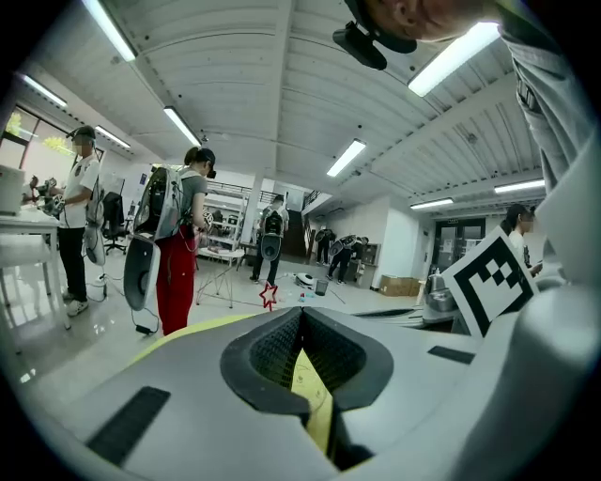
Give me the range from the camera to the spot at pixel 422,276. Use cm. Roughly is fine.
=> 436 cm
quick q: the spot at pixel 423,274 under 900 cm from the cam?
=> Yes
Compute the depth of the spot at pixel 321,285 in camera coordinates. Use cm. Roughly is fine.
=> 295 cm
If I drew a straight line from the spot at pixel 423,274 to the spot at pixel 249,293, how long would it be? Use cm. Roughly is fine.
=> 597 cm
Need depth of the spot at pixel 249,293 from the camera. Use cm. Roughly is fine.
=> 233 cm
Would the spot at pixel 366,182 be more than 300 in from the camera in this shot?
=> No
